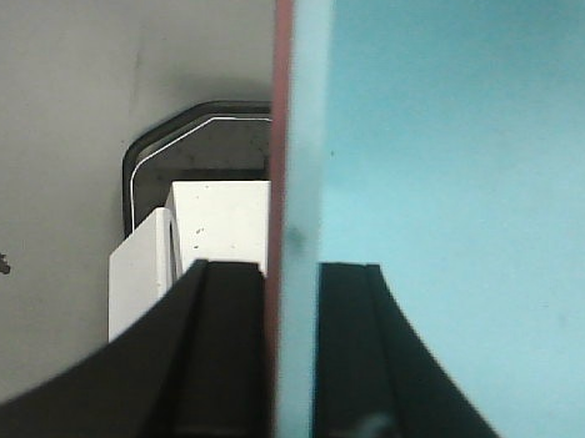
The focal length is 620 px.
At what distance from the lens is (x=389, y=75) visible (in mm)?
164

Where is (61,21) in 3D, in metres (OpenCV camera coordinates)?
(-0.352, -0.301, 0.910)

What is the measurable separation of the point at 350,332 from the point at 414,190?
0.279 feet

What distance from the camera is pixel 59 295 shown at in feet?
3.27

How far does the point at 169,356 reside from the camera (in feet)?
0.27

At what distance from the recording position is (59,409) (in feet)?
0.23

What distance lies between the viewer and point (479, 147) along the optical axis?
0.17m

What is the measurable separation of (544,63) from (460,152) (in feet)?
0.11

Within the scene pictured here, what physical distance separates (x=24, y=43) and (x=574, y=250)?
919 mm

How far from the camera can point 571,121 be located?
0.561 feet

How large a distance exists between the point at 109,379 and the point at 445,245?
11.6 centimetres

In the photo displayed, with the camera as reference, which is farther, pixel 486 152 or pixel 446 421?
pixel 486 152

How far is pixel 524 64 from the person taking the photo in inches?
6.49

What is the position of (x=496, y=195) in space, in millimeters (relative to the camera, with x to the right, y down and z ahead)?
(55, -7, 169)

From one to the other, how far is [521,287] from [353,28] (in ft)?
0.28

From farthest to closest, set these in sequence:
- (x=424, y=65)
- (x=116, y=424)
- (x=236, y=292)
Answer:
(x=424, y=65) > (x=236, y=292) > (x=116, y=424)

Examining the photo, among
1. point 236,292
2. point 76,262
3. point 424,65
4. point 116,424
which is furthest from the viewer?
point 76,262

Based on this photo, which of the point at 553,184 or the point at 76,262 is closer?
the point at 553,184

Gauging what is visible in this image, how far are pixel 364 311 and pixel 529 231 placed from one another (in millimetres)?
95

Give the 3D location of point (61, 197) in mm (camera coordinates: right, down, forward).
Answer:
(-365, -34, 963)

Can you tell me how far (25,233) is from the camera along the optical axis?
3.168ft

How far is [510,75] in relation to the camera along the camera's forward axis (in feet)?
0.54

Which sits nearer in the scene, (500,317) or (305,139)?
(305,139)
